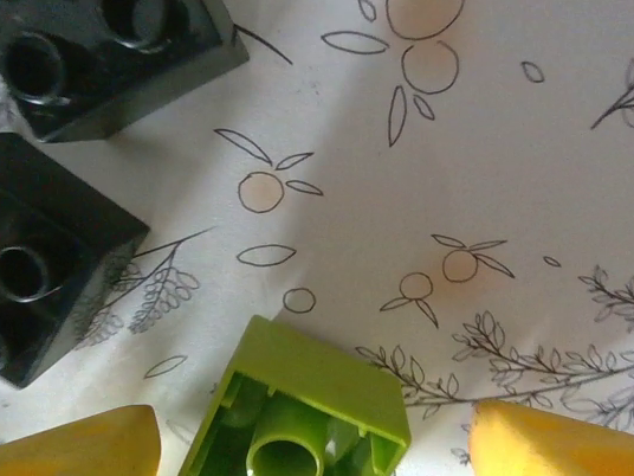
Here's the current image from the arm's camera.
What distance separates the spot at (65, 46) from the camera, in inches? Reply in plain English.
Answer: 2.5in or so.
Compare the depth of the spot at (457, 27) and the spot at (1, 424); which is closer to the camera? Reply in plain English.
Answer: Should be the spot at (457, 27).
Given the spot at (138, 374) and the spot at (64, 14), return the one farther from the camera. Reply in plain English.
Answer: The more distant is the spot at (138, 374).
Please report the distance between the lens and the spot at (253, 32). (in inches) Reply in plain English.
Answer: 3.2in or so.
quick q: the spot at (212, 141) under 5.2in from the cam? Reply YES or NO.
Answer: YES
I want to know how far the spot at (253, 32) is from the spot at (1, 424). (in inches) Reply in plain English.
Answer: The distance is about 4.1in.
